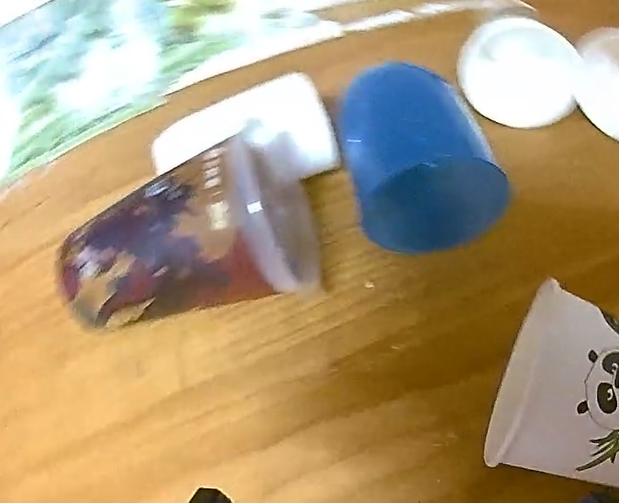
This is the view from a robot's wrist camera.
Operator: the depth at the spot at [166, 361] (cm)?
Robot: 25.8
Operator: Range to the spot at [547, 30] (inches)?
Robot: 10.8
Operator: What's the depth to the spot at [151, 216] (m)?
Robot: 0.222
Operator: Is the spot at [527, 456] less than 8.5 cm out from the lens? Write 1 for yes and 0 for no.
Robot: 0
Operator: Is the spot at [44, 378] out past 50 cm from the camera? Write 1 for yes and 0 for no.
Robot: 0
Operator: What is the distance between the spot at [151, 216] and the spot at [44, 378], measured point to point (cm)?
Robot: 12.5
